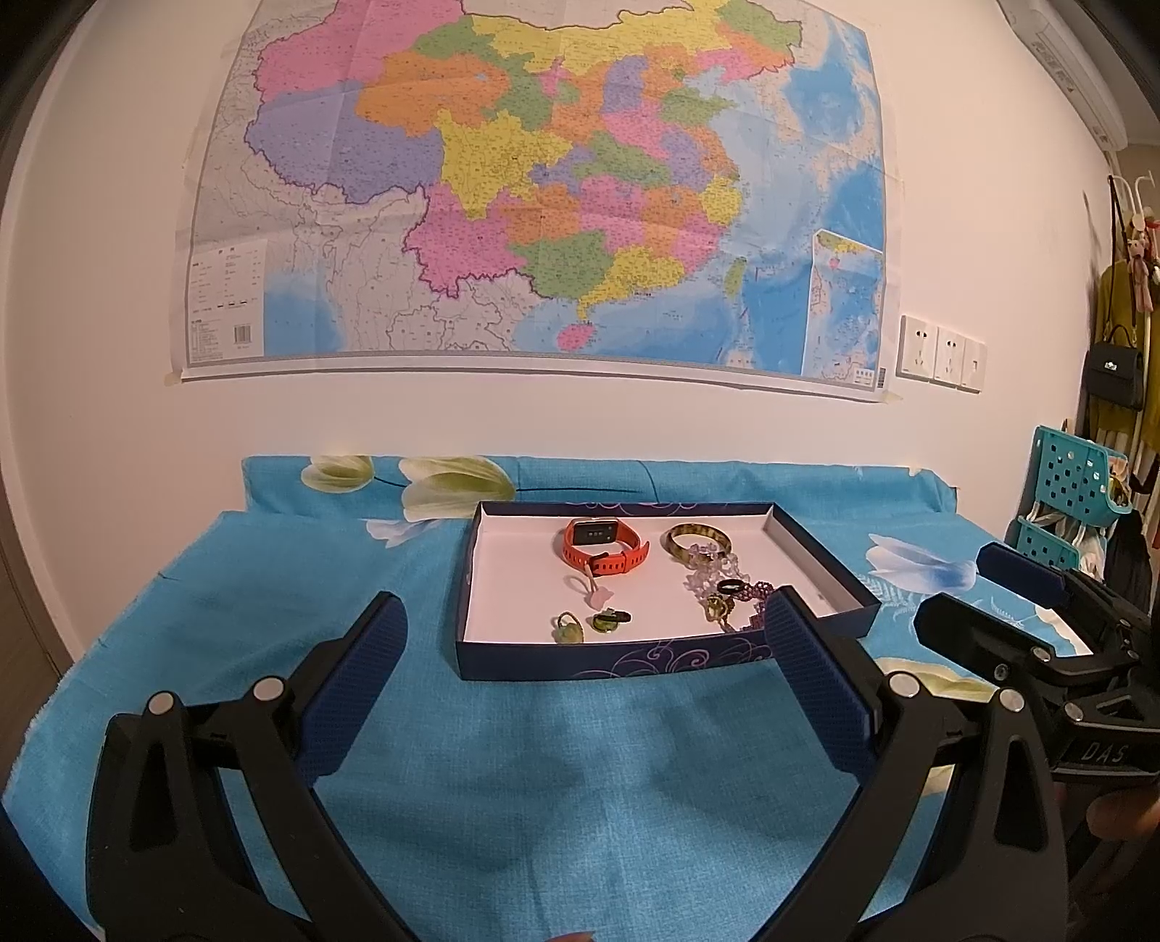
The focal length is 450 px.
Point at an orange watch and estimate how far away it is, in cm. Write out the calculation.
Position in the image: (581, 531)
Edge pixels: (562, 548), (648, 548)
Apparent span = 648 - 562 = 86 px
Actual span ≈ 7.0 cm
Distance = focal length · actual span / apparent span = 450 · 7.0 / 86 = 36.6 cm
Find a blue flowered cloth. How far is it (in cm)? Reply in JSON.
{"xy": [670, 806], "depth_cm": 16.1}
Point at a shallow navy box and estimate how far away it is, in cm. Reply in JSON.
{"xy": [517, 583], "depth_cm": 33.0}
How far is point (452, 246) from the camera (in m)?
0.397
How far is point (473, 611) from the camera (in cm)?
29.4
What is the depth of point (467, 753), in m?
0.183
